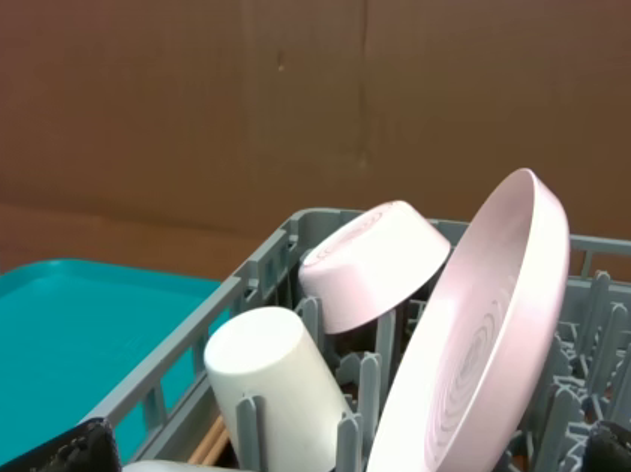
Operator: Are my finger tips less than 300 millimetres off from the small white cup near [264, 358]? Write 1 for yes and 0 for no.
Robot: 1
